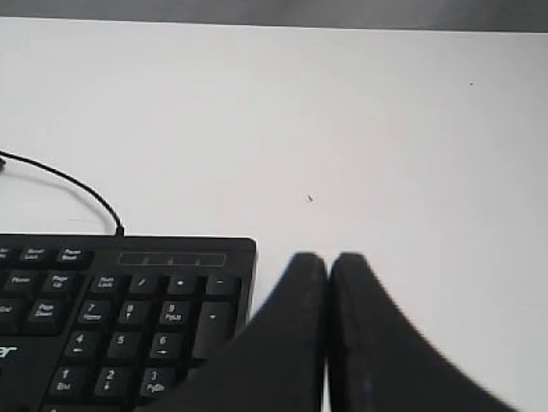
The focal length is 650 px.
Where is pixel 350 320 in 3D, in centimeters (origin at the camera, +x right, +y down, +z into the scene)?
(1.1, 1.6, 9.1)

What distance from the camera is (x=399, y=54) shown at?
0.63 meters

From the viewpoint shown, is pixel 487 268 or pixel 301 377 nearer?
pixel 301 377

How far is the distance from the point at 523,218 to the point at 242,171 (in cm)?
20.2

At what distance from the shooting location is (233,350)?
0.274 feet

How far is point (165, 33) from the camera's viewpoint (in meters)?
0.67

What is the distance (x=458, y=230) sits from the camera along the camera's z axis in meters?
0.43

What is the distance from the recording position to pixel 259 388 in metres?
0.07

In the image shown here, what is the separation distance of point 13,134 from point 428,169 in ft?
1.06

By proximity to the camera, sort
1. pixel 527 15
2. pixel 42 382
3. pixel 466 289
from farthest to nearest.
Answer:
pixel 527 15
pixel 466 289
pixel 42 382

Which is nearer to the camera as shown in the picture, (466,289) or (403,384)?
(403,384)

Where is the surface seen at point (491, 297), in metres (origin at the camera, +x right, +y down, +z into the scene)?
(0.128, 0.054, 0.380)

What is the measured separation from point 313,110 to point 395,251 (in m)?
0.18

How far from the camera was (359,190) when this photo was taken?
18.16 inches

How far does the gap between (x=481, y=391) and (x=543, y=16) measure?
0.93 m

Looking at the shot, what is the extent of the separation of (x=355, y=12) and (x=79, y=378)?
2.384 feet

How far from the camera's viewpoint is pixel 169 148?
50.8cm

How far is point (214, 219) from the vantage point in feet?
1.45

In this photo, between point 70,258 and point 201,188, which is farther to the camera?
point 201,188

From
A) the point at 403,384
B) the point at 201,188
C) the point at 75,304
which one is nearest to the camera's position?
the point at 403,384

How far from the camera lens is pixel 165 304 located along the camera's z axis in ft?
1.14

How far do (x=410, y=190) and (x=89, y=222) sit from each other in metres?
0.22

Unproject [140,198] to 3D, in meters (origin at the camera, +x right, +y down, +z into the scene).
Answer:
(-0.092, -0.006, 0.460)
